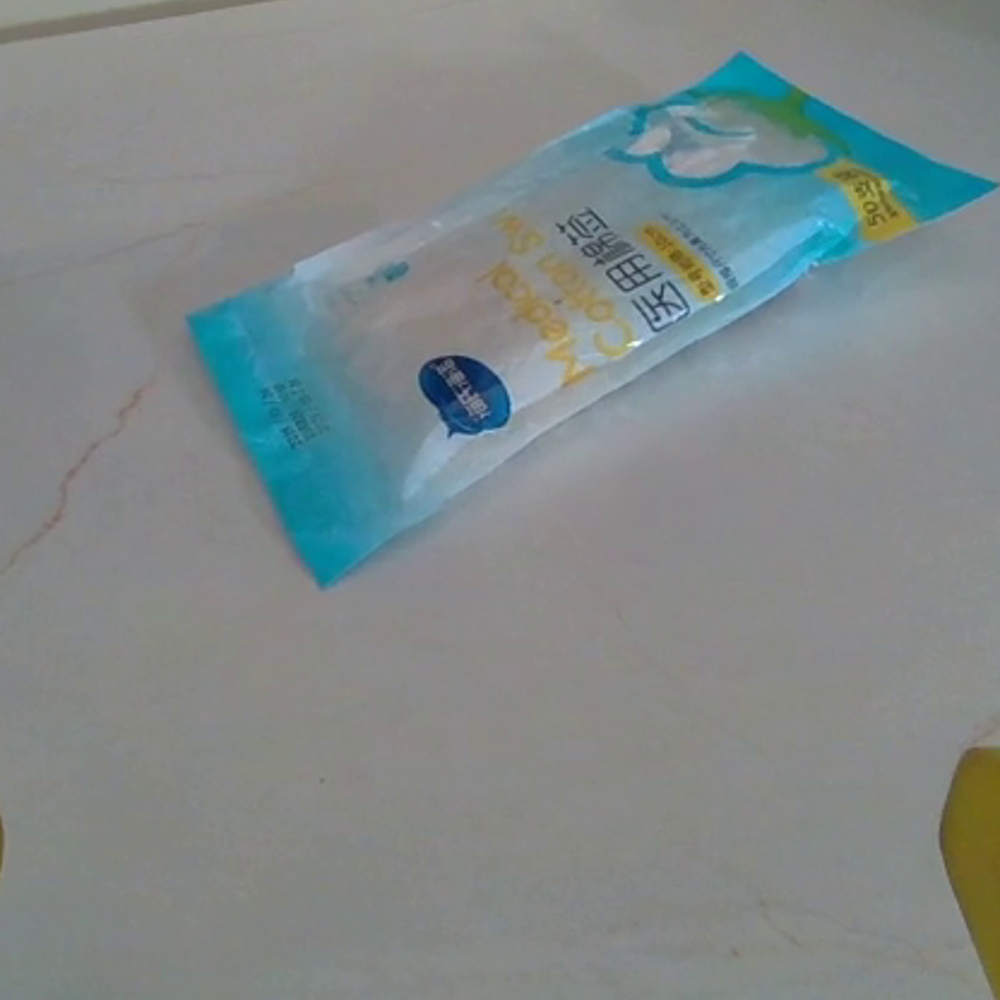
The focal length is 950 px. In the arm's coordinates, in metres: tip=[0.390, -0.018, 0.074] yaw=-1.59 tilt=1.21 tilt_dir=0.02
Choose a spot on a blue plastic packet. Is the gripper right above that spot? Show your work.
Blue plastic packet: pixel (570, 296)
Spot straight below the gripper: (515, 974)
Error right in the picture ≈ 0.021 m
Error up in the picture ≈ 0.133 m
Picture right, in the arm's axes = (cos(yaw), sin(yaw)) = (cos(-1.59), sin(-1.59)) = (-0.019, -1.000)
Picture up, in the arm's axes = (-sin(yaw), cos(yaw)) = (1.000, -0.019)
Move = error right × picture right + error up × picture up = 0.021 × (-0.019, -1.000) + 0.133 × (1.000, -0.019) = (0.133, -0.024) m
New position = tip + move = (0.390, -0.018) + (0.133, -0.024) = (0.523, -0.042) m
Length of the move = √(0.133² + (-0.024)²) = 0.135 m
Lined up (within 0.02 m)? 0.135 ≥ 0.02, so no
